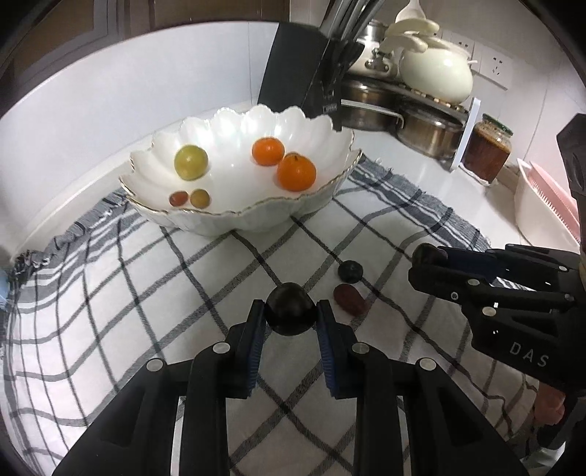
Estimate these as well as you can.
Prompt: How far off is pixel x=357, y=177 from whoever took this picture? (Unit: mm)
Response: approximately 301 mm

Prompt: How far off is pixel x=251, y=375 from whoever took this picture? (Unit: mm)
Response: approximately 70 mm

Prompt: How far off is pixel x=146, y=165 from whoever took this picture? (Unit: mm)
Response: approximately 236 mm

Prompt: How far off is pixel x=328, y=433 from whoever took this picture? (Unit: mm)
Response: approximately 114 mm

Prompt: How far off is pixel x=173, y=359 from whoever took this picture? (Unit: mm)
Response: approximately 144 mm

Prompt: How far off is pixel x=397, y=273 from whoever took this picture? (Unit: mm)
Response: approximately 200 mm

